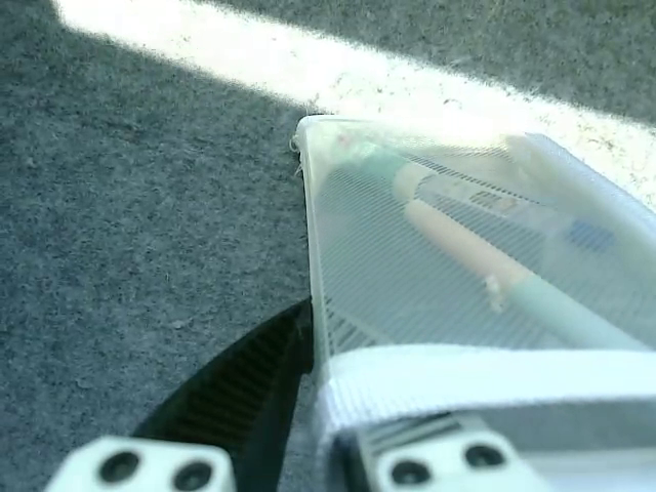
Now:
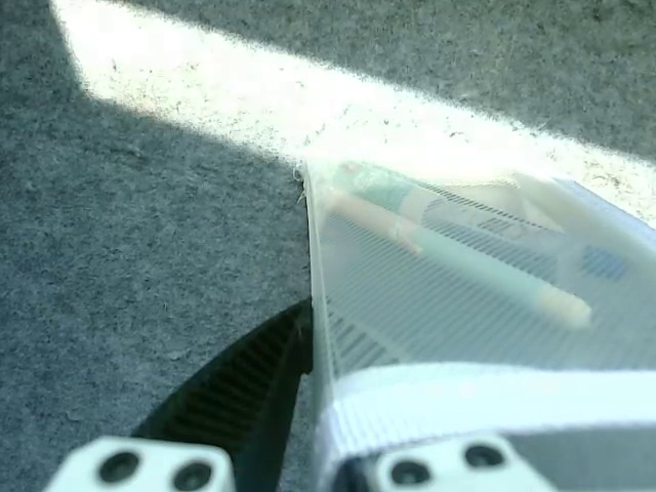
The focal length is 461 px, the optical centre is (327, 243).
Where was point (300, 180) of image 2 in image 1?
[296, 152]
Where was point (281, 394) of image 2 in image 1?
on the gripper
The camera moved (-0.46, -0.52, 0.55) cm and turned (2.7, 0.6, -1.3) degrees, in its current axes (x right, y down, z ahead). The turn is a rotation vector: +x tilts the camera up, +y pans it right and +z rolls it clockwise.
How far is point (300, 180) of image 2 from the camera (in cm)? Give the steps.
Match in image 1: (296, 152)
Lens distortion: small
With the camera's turn undone = (296, 152) rotated by (-2.7, -0.6, 1.3) degrees = (293, 174)
Disparity in x = 293 - 300 = -7 px, too small to triangulate
Depth: about 26.7 cm
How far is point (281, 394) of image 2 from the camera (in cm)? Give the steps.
Match in image 1: it moves with the camera, so can't triangulate
Depth: about 10.8 cm
